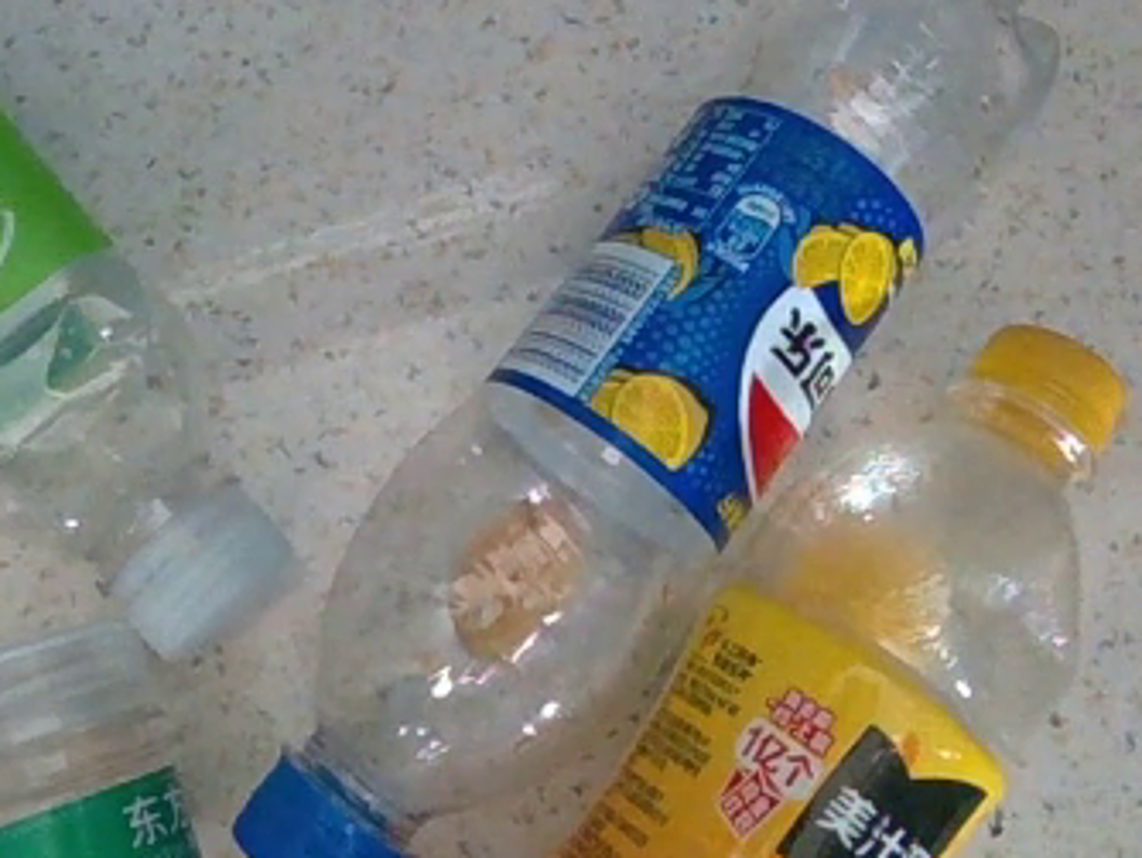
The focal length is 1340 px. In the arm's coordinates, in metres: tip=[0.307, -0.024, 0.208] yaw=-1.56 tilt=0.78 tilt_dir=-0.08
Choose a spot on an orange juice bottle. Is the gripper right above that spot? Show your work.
Orange juice bottle: at (887, 630)
Going straight down, the gripper lands at: (428, 729)
Error right in the image: about 0.080 m
Error up in the image: about 0.015 m
Image right, in the arm's axes = (cos(yaw), sin(yaw)) = (cos(-1.56), sin(-1.56)) = (0.011, -1.000)
Image up, in the arm's axes = (-sin(yaw), cos(yaw)) = (1.000, 0.011)
Move = error right * image right + error up * image up = 0.080 * (0.011, -1.000) + 0.015 * (1.000, 0.011) = (0.016, -0.080) m
New position = tip + move = (0.307, -0.024) + (0.016, -0.080) = (0.323, -0.104) m
Distance to move = sqrt(0.016^2 + (-0.080)^2) = 0.082 m
Lined up (within 0.02 m)? 0.082 >= 0.02, so no
